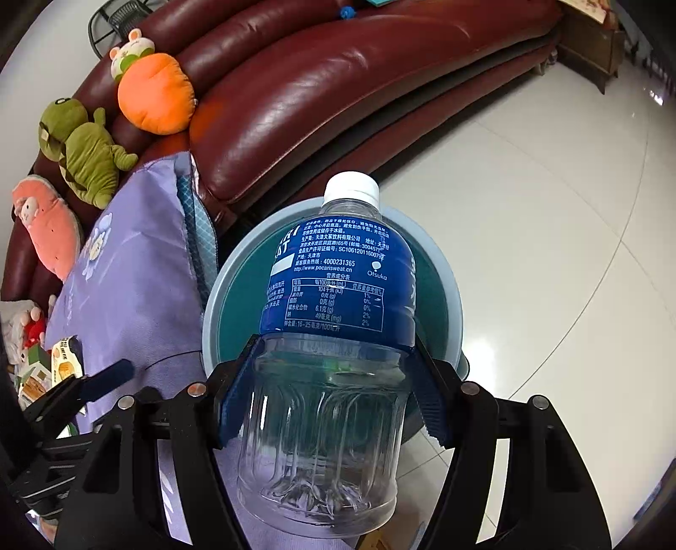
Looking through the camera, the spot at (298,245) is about 9.5cm away.
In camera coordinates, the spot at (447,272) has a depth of 17.1cm.
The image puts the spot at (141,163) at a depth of 58.7cm.
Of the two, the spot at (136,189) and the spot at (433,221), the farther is the spot at (433,221).
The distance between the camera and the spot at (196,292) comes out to 27.8cm.
